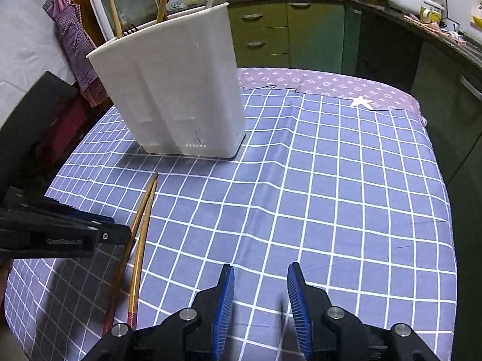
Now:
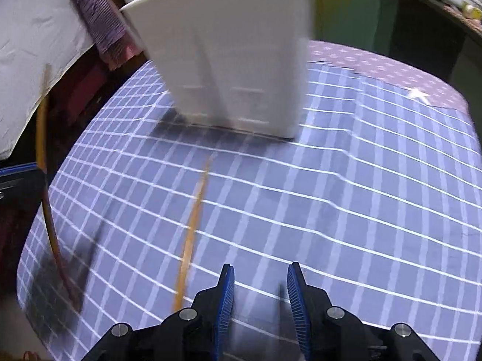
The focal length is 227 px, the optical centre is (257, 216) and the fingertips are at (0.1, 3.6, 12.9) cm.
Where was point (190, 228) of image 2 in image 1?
[140, 240]
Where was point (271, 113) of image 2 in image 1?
[207, 137]
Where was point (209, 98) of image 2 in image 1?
[159, 129]
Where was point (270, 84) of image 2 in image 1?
[200, 111]
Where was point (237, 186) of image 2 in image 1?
[183, 203]
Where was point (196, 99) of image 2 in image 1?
[150, 131]
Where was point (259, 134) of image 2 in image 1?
[203, 157]
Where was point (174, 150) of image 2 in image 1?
[135, 177]
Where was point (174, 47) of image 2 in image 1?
[127, 88]
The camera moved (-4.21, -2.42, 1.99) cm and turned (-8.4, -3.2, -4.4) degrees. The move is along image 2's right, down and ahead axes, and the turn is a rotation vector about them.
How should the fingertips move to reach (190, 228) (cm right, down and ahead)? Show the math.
Same point in image 1: (140, 240)
Lens distortion: too large to triangulate
Depth: about 19.1 cm
Right of the camera: about -5.8 cm
Down from the camera: about 1.0 cm
From the fingertips = (right, down, depth) - fingertips = (-5.8, 1.0, 19.1) - (0.1, 3.6, 12.9) = (-5.9, -2.6, 6.2) cm
If I closed now, would that point be between the fingertips? no
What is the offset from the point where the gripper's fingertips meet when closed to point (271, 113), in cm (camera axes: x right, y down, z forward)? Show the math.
Same point in image 1: (207, 137)
Lens distortion: too large to triangulate
Depth: about 18.5 cm
Right of the camera: about 1.2 cm
Down from the camera: about -9.1 cm
From the fingertips = (right, down, depth) - fingertips = (1.2, -9.1, 18.5) - (0.1, 3.6, 12.9) = (1.1, -12.7, 5.6) cm
If I closed now, would that point be between the fingertips? no
